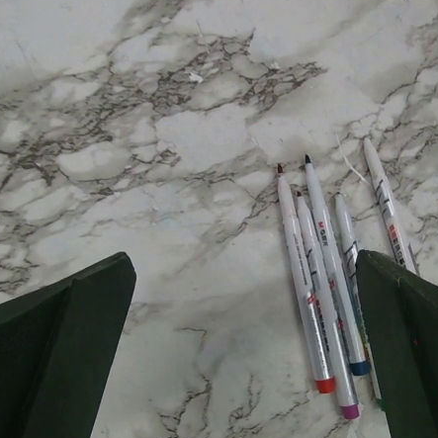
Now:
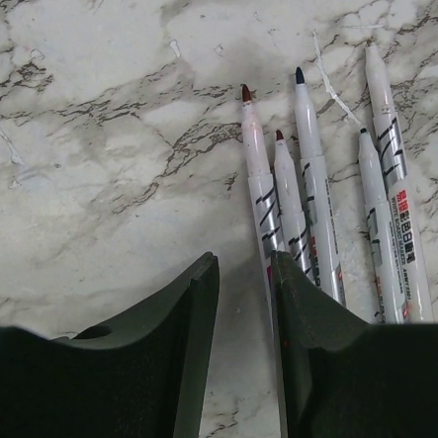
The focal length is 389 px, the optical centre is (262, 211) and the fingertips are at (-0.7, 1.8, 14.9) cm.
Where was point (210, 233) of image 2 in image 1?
[281, 255]
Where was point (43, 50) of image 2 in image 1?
[175, 142]
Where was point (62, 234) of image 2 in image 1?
[183, 257]
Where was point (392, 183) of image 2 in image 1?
[386, 220]
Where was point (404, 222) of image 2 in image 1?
[396, 245]
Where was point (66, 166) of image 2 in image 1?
[187, 212]
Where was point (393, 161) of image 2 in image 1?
[384, 206]
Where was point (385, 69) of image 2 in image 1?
[376, 152]
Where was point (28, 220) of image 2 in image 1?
[161, 248]
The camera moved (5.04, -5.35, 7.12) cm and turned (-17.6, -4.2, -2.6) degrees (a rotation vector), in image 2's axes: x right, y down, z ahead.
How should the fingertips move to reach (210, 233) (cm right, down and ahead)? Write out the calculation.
Match in image 1: (281, 255)
Lens distortion: small
Corrected for the turn = (281, 255) rotated by (17.6, 4.2, 2.6) degrees = (311, 136)
Disparity in x = 311 - 210 = 101 px
Pixels from centre = 311 - 262 = 49 px
Depth = (focal length * move right - pixels from centre * move ahead) / disparity = (389 * 5.04 - 49 * 7.12) / 101 = (1960.56 - 348.88) / 101 = 1611.68 / 101 = 16.0 cm
Right of the camera = (x - centre x) * depth / focal length = (210 - 262) * 16.0 / 389 = -2.1 cm
Down from the camera = (y - centre y) * depth / focal length = (233 - 211) * 16.0 / 389 = 0.9 cm
Offset = (right, down, depth) - fingertips = (-2.1, 0.9, 16.0) - (-0.7, 1.8, 14.9) = (-1.4, -0.9, 1.1) cm
If I closed now, would that point be between the fingertips? maybe
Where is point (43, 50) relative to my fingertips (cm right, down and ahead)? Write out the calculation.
Match in image 1: (175, 142)
Lens distortion: small
Corrected for the turn = (175, 142) rotated by (17.6, 4.2, 2.6) degrees = (203, 5)
Disparity in x = 203 - 43 = 160 px
Pixels from centre = 203 - 262 = -59 px
Depth = (focal length * move right - pixels from centre * move ahead) / disparity = (389 * 5.04 - (-59) * 7.12) / 160 = (1960.56 - (-420.08)) / 160 = 2380.64 / 160 = 14.9 cm
Right of the camera = (x - centre x) * depth / focal length = (43 - 262) * 14.9 / 389 = -8.4 cm
Down from the camera = (y - centre y) * depth / focal length = (50 - 211) * 14.9 / 389 = -6.2 cm
Offset = (right, down, depth) - fingertips = (-8.4, -6.2, 14.9) - (-0.7, 1.8, 14.9) = (-7.7, -8.0, 0.0) cm
If I closed now, would that point be between the fingertips? no
